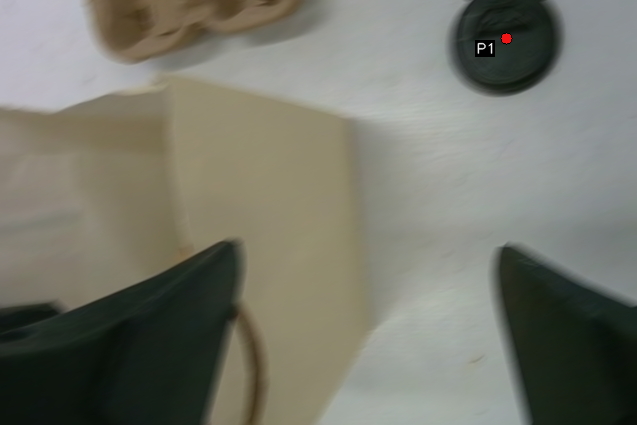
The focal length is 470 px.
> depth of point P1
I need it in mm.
389mm
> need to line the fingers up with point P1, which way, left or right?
right
